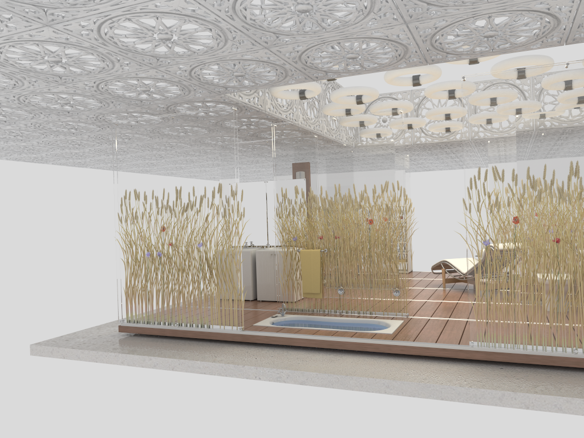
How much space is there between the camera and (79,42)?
4145mm

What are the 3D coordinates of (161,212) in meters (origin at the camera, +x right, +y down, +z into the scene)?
(-1.62, -0.08, 6.25)

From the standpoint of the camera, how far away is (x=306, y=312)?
22.6 ft

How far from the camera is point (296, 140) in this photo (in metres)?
6.87

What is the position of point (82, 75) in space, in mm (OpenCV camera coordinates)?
(-2097, -1439, 5074)

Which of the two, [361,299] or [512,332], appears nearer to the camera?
[512,332]

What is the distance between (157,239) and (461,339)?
12.2ft

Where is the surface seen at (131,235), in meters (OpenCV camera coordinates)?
(-2.04, 0.21, 6.44)

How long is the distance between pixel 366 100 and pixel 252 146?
2.11m

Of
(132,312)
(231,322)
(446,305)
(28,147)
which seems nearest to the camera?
(231,322)

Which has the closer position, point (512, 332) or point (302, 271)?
point (512, 332)

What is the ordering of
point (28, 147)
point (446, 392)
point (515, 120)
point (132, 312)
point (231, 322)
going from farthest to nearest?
point (28, 147) > point (132, 312) > point (231, 322) > point (515, 120) > point (446, 392)

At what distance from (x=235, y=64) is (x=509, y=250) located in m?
3.63

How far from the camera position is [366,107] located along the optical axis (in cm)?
1165

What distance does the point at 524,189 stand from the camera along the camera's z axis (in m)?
4.65

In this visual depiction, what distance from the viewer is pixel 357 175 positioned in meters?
6.55

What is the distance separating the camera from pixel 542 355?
182 inches

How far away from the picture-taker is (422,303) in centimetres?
726

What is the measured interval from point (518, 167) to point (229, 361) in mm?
3402

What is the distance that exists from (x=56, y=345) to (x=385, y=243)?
4.24 metres

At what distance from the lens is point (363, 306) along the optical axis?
6.55m

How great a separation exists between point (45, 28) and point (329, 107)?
493cm

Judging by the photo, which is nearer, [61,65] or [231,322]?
[61,65]
